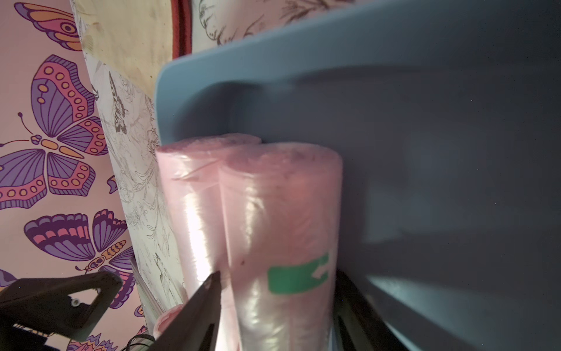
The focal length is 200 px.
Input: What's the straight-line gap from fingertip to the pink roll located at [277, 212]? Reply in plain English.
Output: About 0.053 meters.
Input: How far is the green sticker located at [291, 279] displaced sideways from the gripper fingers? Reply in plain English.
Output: 0.004 meters right or so.
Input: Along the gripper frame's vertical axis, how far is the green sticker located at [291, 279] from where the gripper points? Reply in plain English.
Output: It's 0.030 meters up.
